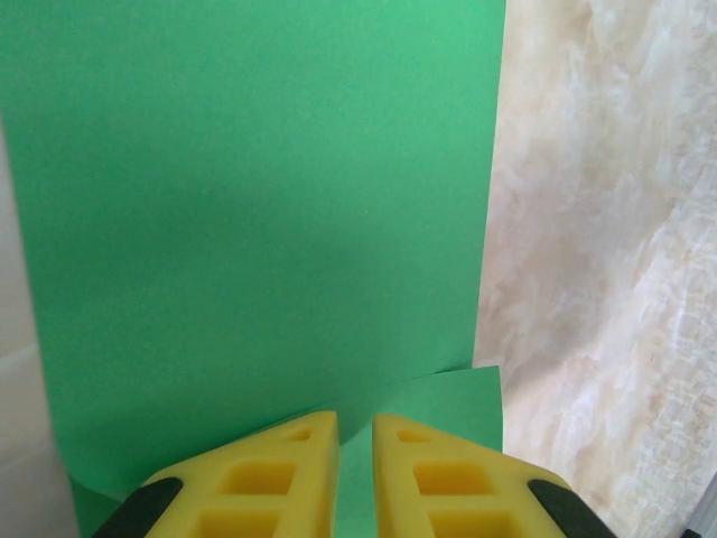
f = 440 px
point (x=532, y=442) z-depth	15.7 centimetres.
point (x=387, y=126) z-depth	8.8 centimetres.
point (x=264, y=473) z-depth	7.1 centimetres.
point (x=669, y=157) z-depth	19.1 centimetres.
point (x=530, y=355) z-depth	14.4 centimetres.
point (x=176, y=142) z-depth	6.4 centimetres.
point (x=645, y=456) depth value	25.3 centimetres.
spatial distance point (x=532, y=442) to point (x=176, y=142)	15.2 centimetres.
